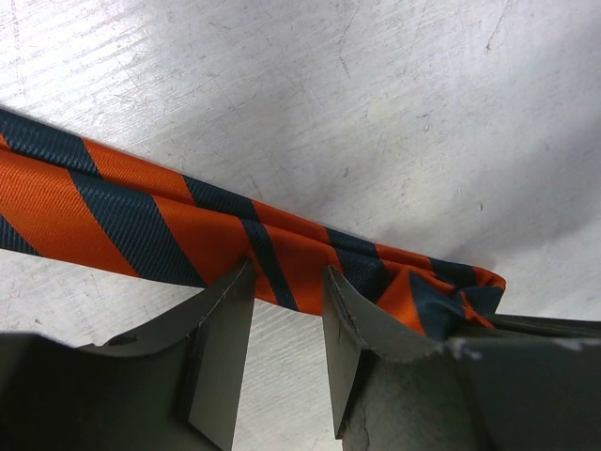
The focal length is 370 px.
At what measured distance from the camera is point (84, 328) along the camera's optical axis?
148mm

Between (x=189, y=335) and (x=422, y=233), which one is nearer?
(x=189, y=335)

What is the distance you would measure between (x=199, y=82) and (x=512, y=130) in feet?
0.426

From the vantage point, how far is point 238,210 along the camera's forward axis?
0.455 feet

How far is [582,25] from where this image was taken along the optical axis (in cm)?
14.4

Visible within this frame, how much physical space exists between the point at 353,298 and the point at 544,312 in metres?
0.179

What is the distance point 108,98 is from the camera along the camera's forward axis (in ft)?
0.376

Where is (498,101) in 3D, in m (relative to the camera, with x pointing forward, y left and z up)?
(0.150, -0.082, 0.053)

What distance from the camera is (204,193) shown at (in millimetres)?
132

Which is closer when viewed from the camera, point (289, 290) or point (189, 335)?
point (189, 335)

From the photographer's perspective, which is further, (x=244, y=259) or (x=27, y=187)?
(x=244, y=259)

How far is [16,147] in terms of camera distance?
111 mm

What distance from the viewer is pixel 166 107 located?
12.0 cm

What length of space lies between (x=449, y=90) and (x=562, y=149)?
0.071 m

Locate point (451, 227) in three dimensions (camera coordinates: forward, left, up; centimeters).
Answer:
(17.3, -7.2, 0.1)

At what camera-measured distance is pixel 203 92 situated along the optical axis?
0.397ft

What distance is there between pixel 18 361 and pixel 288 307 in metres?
0.136

